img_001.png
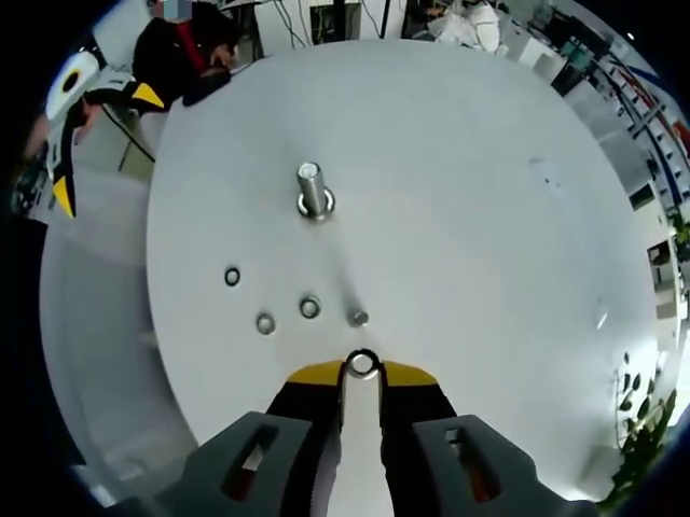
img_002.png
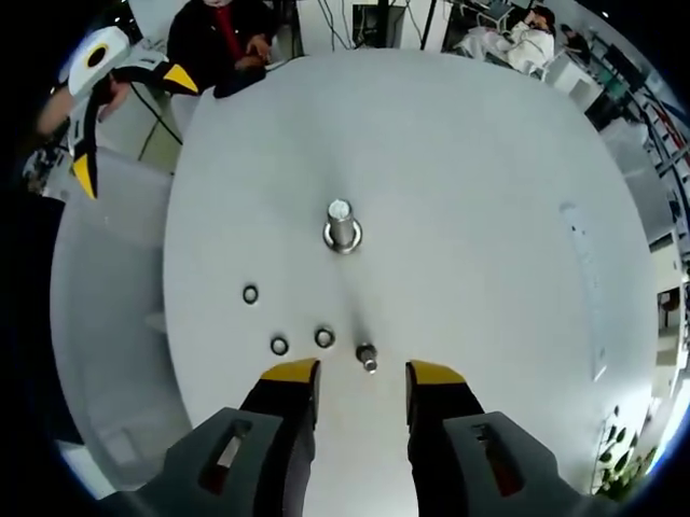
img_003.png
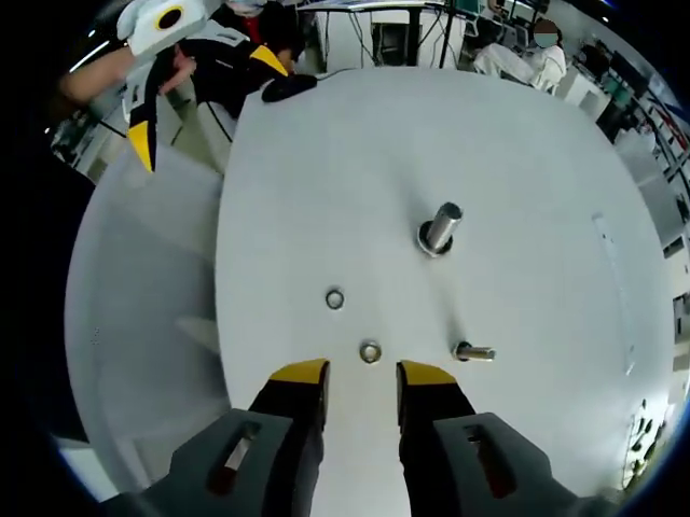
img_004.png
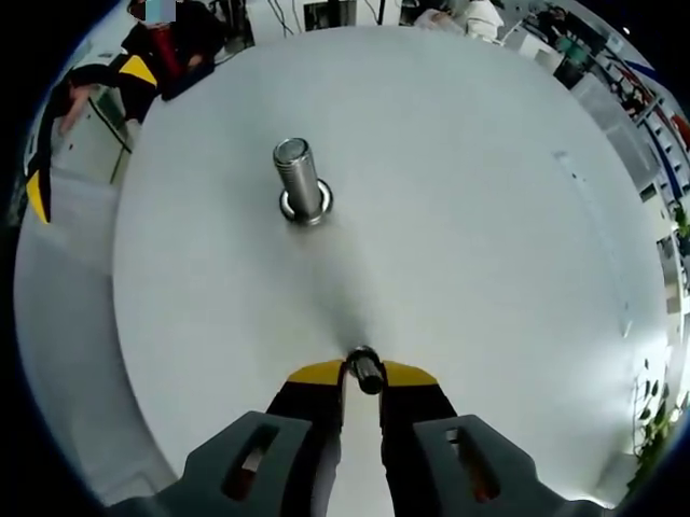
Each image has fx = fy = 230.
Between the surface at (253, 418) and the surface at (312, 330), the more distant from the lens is the surface at (312, 330).
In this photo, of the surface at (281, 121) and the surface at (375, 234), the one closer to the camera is the surface at (375, 234).
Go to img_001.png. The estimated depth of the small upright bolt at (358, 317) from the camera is 19.2 centimeters.
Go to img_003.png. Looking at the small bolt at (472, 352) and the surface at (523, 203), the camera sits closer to the small bolt at (472, 352).
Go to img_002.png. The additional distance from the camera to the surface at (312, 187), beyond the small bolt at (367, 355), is 4.7 centimeters.
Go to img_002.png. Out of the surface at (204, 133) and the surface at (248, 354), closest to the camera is the surface at (248, 354).
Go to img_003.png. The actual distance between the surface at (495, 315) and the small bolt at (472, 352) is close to 6.2 centimeters.
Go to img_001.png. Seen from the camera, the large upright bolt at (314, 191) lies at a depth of 17.0 centimeters.
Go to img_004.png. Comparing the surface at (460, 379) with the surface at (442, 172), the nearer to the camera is the surface at (460, 379).
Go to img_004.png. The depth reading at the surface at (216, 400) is 12.2 centimeters.
